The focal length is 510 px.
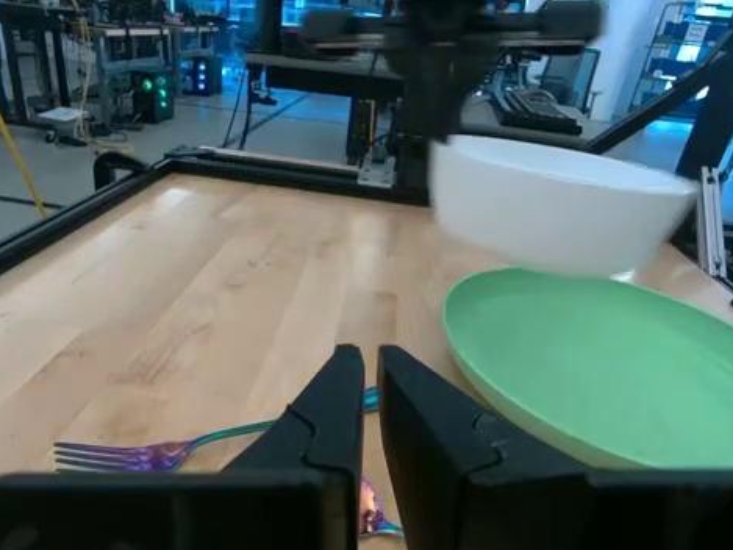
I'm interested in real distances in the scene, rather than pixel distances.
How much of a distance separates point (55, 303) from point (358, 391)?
405mm

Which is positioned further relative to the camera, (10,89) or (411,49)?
(10,89)

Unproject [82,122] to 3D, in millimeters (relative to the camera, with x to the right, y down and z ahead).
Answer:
(-2310, -1237, 3924)

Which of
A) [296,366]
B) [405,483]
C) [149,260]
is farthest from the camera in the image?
[149,260]

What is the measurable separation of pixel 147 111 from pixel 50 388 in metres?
4.92

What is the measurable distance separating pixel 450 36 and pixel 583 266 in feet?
0.52

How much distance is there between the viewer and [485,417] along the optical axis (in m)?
0.07

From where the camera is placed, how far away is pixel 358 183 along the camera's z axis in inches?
29.85

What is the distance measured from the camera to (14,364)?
1.057 ft

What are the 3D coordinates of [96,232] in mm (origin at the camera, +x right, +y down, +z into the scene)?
(-297, -47, 532)

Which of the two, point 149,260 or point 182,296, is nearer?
point 182,296

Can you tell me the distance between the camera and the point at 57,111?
4121mm

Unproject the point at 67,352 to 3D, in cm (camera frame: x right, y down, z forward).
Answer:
(-21.3, 5.5, 34.2)

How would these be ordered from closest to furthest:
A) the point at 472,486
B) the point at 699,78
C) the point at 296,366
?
the point at 472,486, the point at 296,366, the point at 699,78

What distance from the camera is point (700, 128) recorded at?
27.16 inches

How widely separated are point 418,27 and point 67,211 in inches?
17.13

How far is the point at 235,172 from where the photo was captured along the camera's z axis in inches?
30.04

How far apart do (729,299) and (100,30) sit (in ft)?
15.65

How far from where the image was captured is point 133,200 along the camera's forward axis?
24.82 inches

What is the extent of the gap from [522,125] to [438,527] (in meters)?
1.14

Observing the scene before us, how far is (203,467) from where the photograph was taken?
0.27 metres

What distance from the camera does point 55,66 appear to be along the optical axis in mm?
4140

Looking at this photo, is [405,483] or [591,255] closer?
[405,483]
